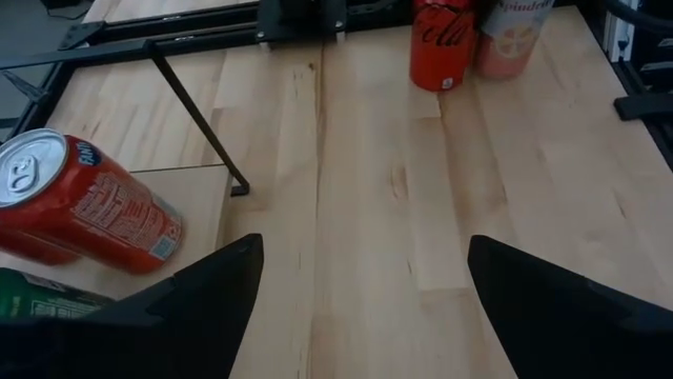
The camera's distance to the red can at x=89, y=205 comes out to 21 cm.
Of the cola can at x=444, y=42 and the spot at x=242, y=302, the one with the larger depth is the cola can at x=444, y=42.
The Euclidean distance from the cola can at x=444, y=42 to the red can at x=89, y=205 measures 33 cm.
